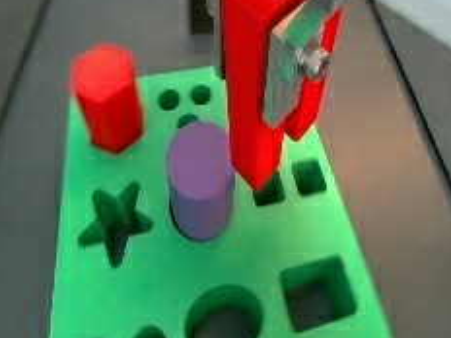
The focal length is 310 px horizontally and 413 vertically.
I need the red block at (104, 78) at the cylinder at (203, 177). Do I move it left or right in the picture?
right
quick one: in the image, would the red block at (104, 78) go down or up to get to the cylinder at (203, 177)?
down
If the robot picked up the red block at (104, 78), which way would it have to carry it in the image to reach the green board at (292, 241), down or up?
down
